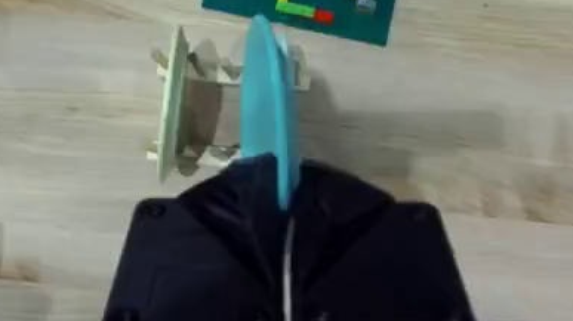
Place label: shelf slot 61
What's the depth of the spot at x=422, y=65 in this frame?
Its depth is about 45.1 cm.
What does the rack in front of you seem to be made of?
The rack seems to be made of light-colored wood.
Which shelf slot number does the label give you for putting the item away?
The label gives shelf slot 61.
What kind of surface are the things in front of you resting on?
A light wood-grain surface
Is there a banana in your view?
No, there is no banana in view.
